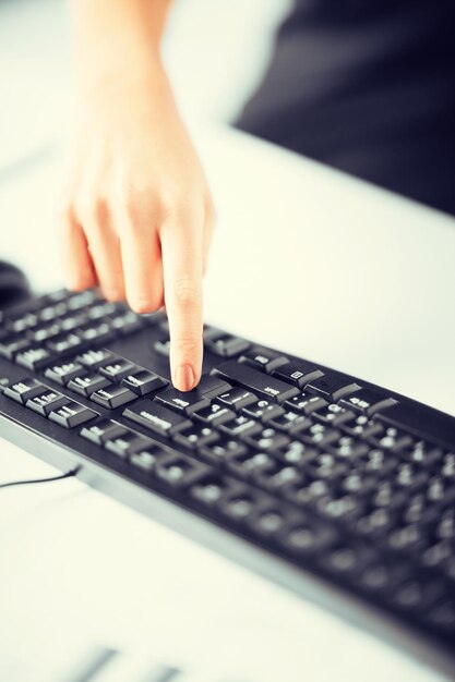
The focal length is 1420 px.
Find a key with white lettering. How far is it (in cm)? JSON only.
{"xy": [255, 381], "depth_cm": 55.0}
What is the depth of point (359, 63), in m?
0.804
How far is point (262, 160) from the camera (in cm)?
78.5
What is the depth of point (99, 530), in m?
0.510
